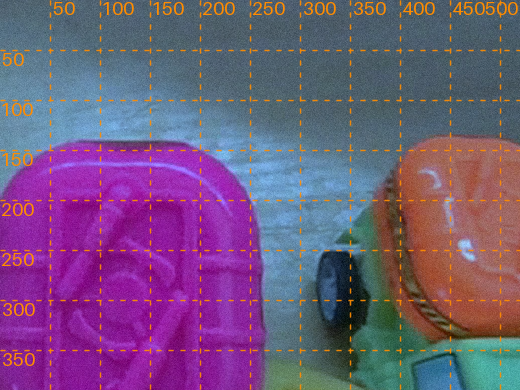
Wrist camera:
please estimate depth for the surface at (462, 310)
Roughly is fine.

Around 12 cm

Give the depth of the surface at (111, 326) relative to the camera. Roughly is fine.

Around 7 cm

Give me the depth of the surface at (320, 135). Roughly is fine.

Around 16 cm

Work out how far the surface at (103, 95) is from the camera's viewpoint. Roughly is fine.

Around 16 cm

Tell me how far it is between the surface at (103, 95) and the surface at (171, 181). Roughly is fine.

Around 10 cm

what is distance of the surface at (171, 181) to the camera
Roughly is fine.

Around 7 cm

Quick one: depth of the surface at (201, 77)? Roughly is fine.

Around 17 cm

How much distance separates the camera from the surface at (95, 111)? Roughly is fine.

Around 16 cm

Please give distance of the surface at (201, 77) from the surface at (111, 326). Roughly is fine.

Around 11 cm

